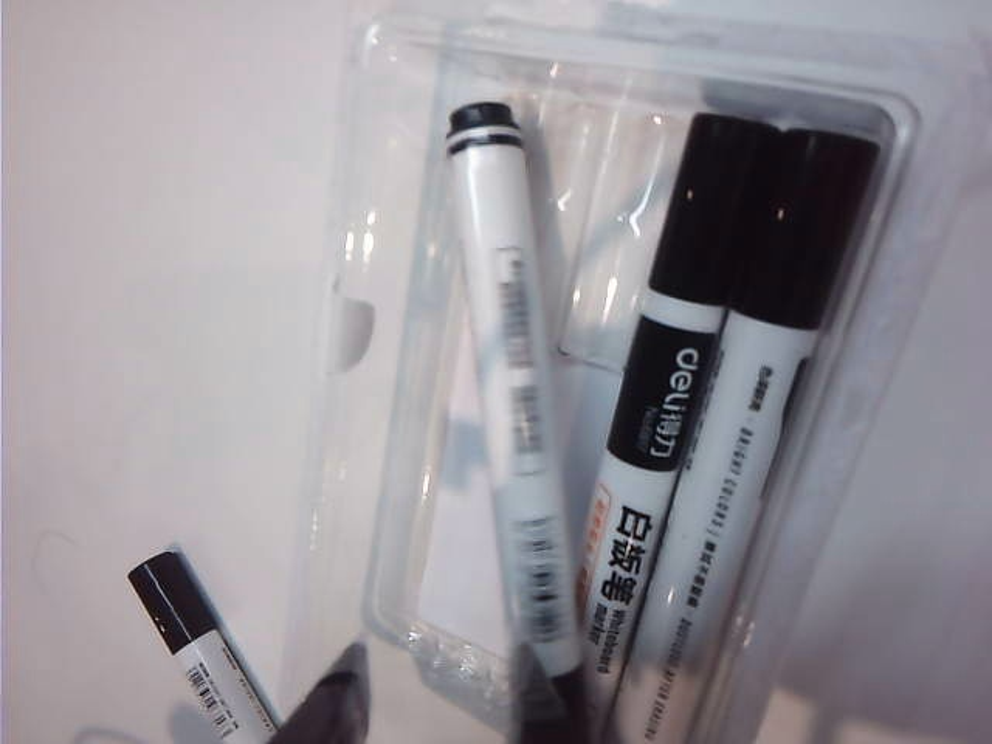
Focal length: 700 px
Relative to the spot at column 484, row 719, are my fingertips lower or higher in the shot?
higher
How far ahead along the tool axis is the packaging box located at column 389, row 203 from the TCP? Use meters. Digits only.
0.10
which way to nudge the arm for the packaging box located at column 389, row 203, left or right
left
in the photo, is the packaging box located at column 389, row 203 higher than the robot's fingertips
yes
